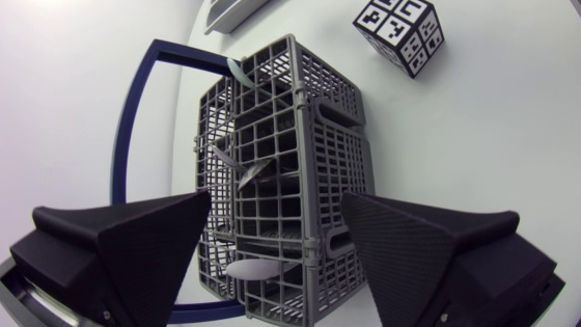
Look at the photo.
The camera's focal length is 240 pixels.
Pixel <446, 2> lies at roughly 17.3 centimetres from the camera.
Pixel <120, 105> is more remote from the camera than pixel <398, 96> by 29.8 centimetres.
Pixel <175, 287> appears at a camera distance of 7.3 centimetres.
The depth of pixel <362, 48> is 25.0 centimetres.
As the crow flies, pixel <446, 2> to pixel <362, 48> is 12.5 centimetres.
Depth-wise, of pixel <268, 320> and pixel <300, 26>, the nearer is pixel <268, 320>.
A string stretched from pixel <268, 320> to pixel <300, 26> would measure 37.7 centimetres.
